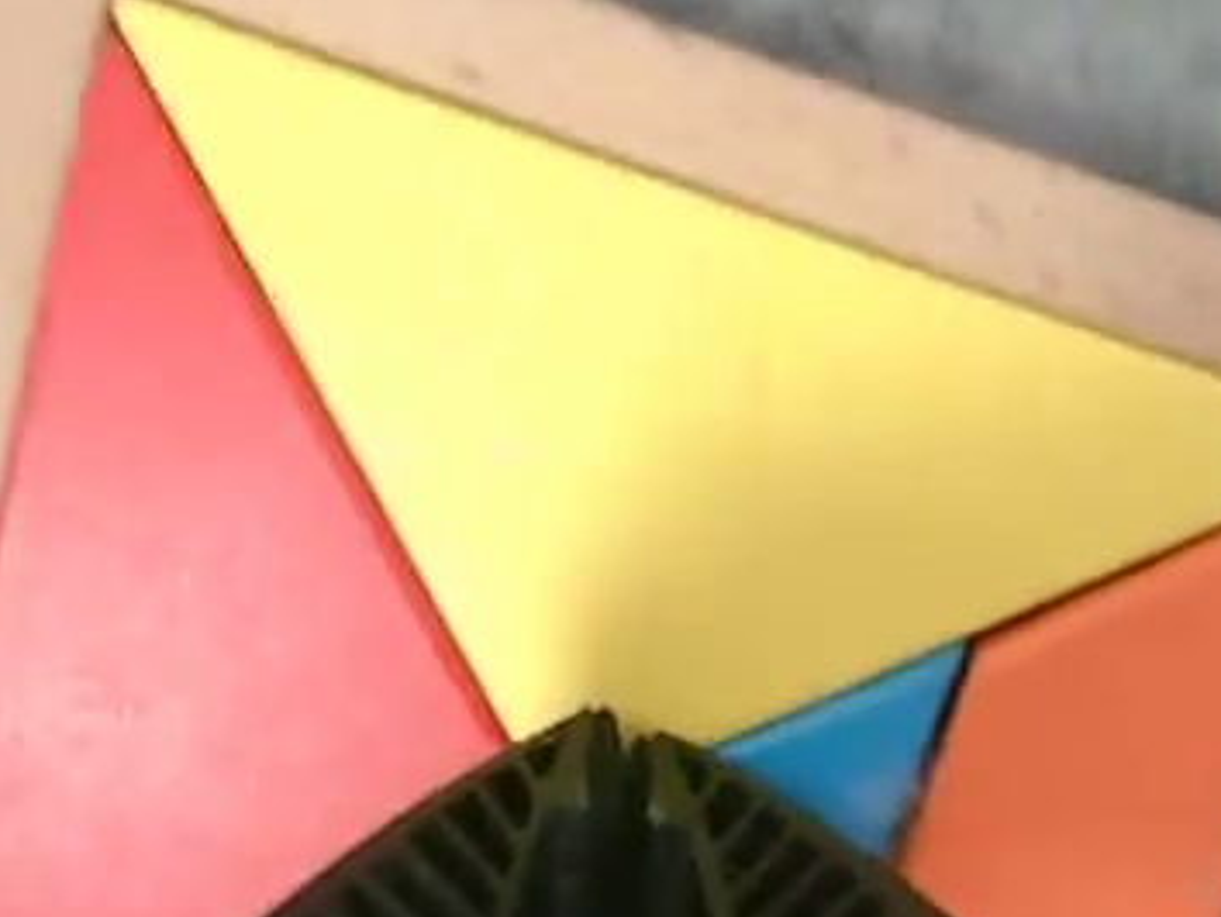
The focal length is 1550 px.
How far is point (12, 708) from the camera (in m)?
0.124
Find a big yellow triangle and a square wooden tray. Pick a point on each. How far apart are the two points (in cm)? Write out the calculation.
Big yellow triangle: pixel (643, 422), depth ≈ 11.6 cm
Square wooden tray: pixel (819, 125), depth ≈ 11.1 cm
Gap across the image ≈ 2.4 cm
Depth gap = 11.6 - 11.1 = 0.5 cm
Straight-line distance = √(gap across the image² + depth gap²) = √(2.4² + 0.5²) = 2.5 cm
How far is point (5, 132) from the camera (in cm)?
11.3
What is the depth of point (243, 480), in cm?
11.8
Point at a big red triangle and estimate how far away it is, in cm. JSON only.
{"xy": [177, 625], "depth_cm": 12.1}
